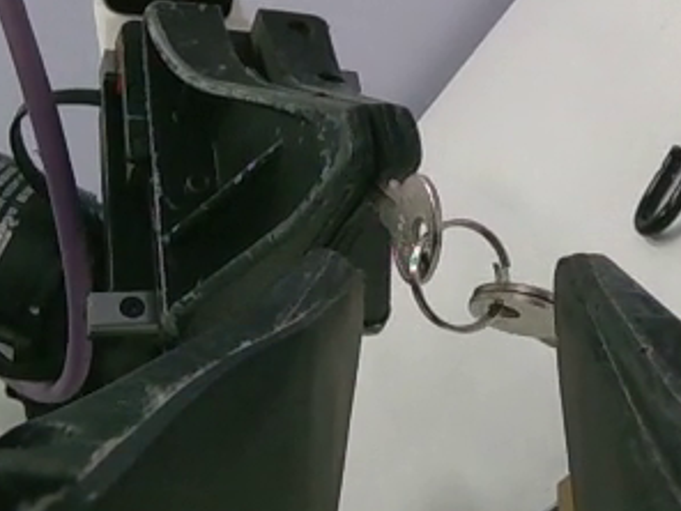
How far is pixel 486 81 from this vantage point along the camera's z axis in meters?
0.739

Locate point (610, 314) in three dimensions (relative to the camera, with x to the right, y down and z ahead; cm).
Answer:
(3.3, 0.7, 10.7)

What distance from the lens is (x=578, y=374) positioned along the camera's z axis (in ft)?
0.400

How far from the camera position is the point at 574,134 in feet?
1.846

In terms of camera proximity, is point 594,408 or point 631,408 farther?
point 594,408

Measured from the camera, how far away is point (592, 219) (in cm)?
49.1

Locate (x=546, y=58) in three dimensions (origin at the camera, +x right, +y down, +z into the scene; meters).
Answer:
(0.156, -0.148, 0.661)

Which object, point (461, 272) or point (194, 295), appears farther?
point (461, 272)

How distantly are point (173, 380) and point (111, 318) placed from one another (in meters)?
0.142

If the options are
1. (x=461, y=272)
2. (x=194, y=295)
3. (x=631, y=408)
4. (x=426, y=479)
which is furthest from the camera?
(x=461, y=272)

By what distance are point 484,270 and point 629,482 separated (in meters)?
0.479

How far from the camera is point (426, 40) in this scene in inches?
32.70

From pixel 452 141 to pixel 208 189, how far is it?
19.78 inches

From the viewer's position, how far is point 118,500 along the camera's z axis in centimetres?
5.5

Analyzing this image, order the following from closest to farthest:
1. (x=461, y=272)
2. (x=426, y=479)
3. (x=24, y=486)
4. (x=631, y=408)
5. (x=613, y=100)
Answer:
1. (x=24, y=486)
2. (x=631, y=408)
3. (x=426, y=479)
4. (x=613, y=100)
5. (x=461, y=272)

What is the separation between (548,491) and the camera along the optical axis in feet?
1.327

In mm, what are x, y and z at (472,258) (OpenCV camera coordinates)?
(87, 2, 586)

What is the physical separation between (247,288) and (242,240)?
0.068 ft

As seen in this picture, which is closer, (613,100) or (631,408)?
(631,408)

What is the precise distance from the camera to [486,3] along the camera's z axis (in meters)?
0.823

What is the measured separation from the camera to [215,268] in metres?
0.229

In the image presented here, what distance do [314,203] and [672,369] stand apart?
107 mm

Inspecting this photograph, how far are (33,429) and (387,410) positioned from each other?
0.500 m
